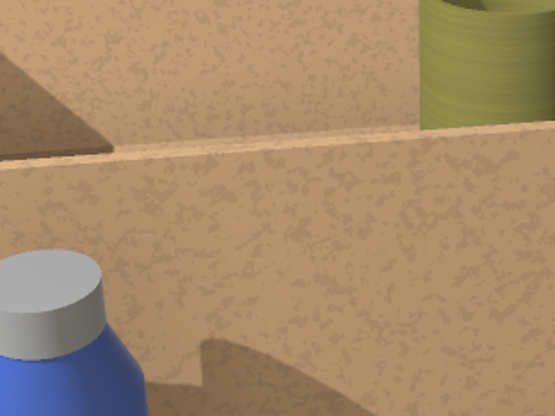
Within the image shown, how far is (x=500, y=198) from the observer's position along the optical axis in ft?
1.361

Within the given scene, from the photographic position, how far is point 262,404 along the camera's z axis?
441 millimetres

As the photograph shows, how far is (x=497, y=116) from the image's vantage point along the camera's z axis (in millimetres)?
571

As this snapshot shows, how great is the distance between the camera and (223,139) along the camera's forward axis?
0.682m

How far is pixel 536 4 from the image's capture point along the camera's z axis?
0.610 meters

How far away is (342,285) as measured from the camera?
42.4 cm

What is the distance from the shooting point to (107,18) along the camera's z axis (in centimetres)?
65.4
